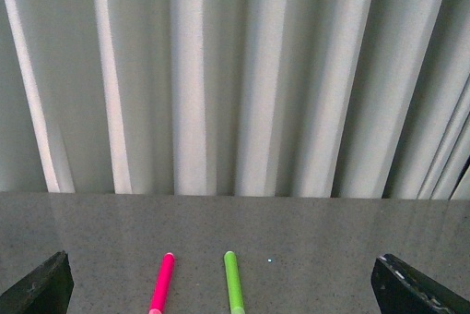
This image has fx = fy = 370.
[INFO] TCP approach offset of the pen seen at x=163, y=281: 0.256m
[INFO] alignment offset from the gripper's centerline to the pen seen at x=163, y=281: 0.036m left / 0.264m down
